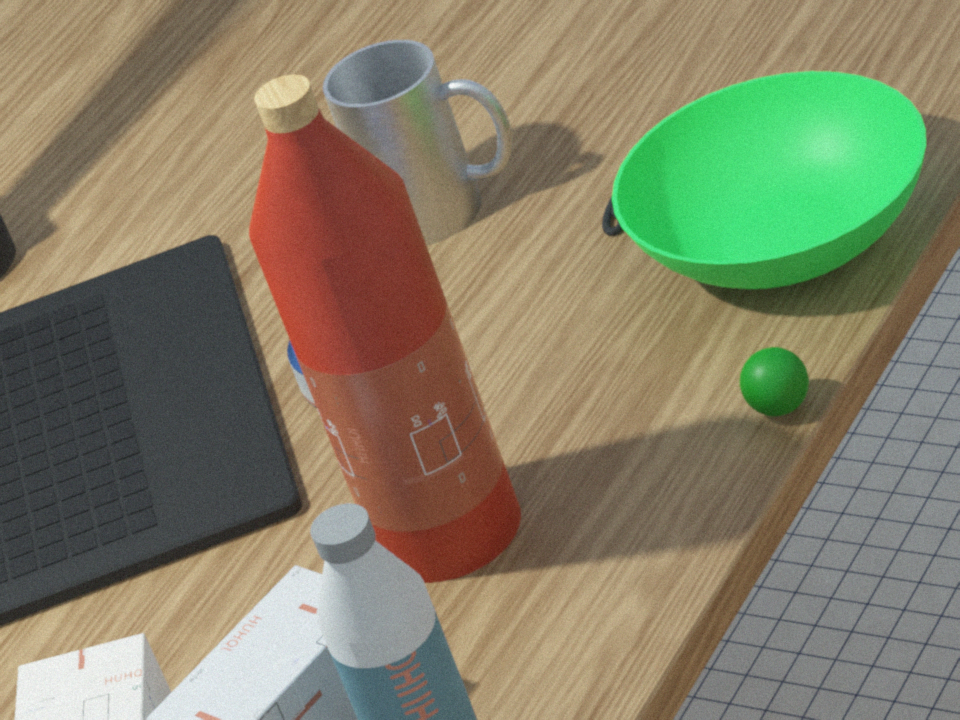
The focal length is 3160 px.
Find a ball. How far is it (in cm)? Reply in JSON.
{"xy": [774, 381], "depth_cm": 179.6}
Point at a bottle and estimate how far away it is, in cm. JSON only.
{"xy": [382, 626], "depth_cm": 157.3}
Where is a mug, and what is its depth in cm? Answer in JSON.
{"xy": [416, 129], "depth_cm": 200.9}
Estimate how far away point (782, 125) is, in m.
2.00
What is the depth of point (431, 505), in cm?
175.7
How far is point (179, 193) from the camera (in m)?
2.19
